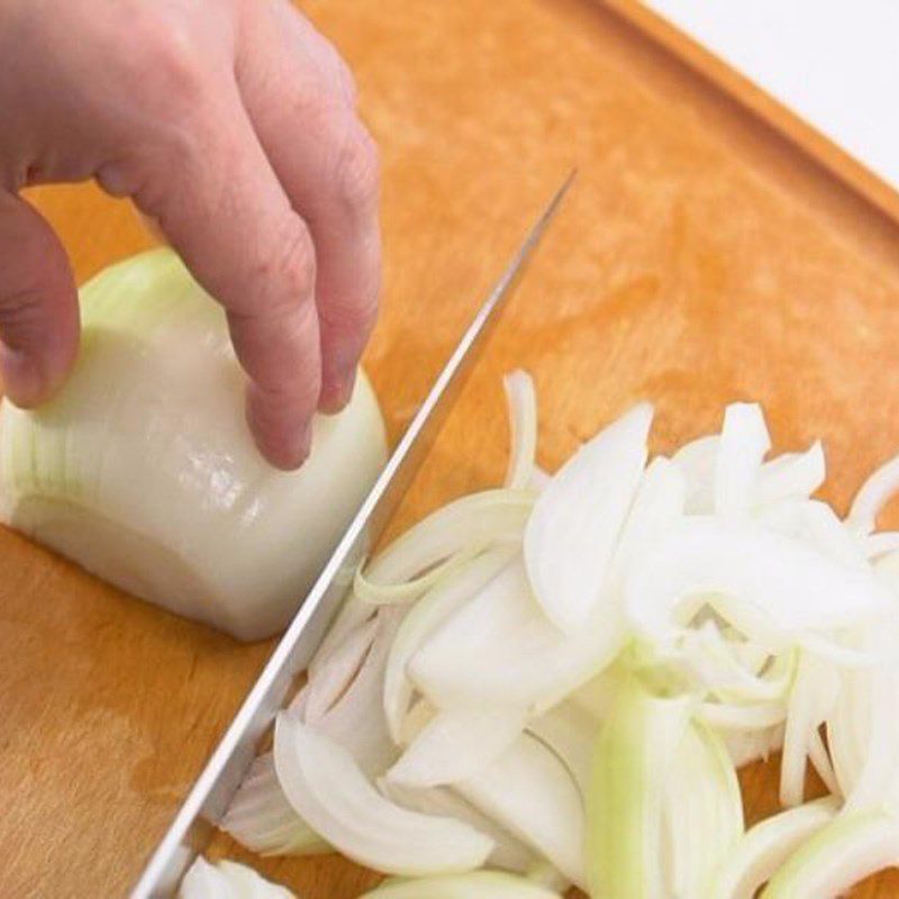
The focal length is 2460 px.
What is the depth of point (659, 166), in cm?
68.8
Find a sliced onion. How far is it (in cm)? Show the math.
Location: (750, 583)
Endpoints: (630, 572), (889, 597)
Size in the image = sqrt((889 - 630)**2 + (597 - 572)**2) = 260 px
Real size ~ 6.0 cm
Distance from the camera = focal length * real size / size in the image = 2460 * 6.0 / 260 = 56.8 cm
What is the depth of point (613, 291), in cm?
66.5
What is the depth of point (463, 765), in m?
0.555
